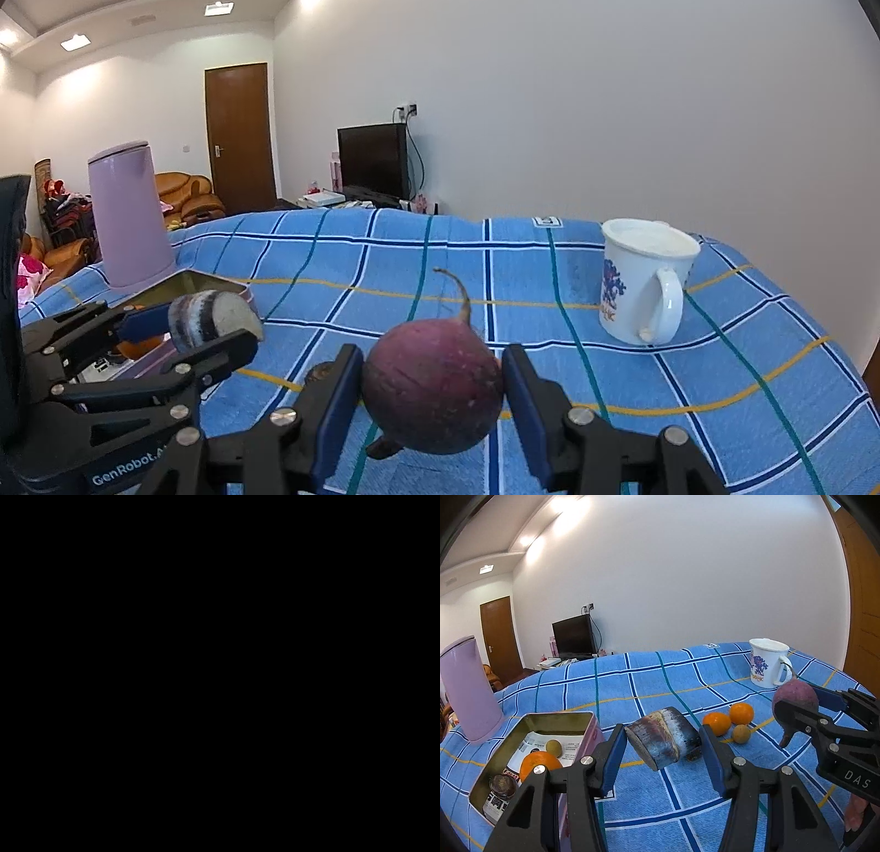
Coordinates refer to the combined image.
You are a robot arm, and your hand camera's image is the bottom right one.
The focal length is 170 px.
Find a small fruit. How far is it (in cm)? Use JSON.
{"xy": [741, 734], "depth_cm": 19.8}
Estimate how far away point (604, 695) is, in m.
0.337
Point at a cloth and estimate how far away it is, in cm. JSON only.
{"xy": [616, 687], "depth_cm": 35.6}
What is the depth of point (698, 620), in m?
1.263
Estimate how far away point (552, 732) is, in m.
0.239
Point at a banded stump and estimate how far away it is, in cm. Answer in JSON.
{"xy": [664, 738], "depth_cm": 9.5}
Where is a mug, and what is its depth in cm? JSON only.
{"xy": [767, 663], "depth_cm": 30.4}
